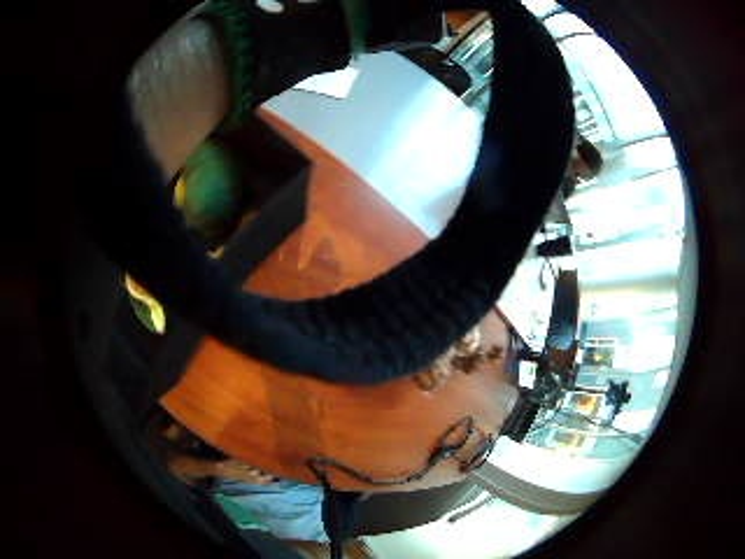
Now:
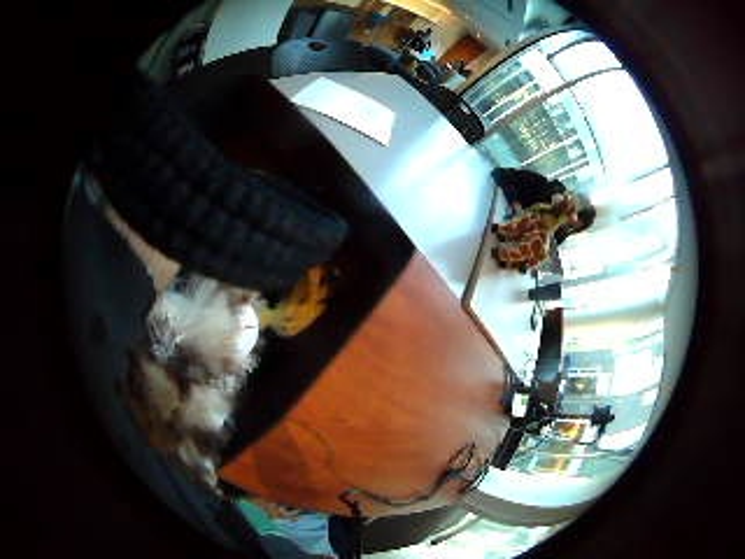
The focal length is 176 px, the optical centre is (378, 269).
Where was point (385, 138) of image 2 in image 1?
[343, 92]
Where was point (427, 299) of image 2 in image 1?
[394, 246]
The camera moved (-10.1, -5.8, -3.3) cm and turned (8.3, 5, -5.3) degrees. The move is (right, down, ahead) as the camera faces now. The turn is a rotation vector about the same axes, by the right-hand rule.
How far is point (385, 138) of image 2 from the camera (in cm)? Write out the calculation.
Same point in image 1: (343, 92)
Lens distortion: too large to triangulate
Depth by eye ≈ 40.7 cm
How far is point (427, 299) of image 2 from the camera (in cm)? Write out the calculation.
Same point in image 1: (394, 246)
Lens distortion: small
With the camera's turn undone = (394, 246) rotated by (-8.3, -5, 5.3) degrees = (379, 272)
Shift in x = 379 - 427 = -48 px
Pixels from centre = 379 - 378 = 1 px
Depth = (focal length · move right - pixels from centre · move ahead) / shift = (176 · (-10.1) - 1 · (-3.3)) / (-48) = (-1777.6 - (-3.3)) / (-48) = -1774.3 / (-48) = 37.0 cm
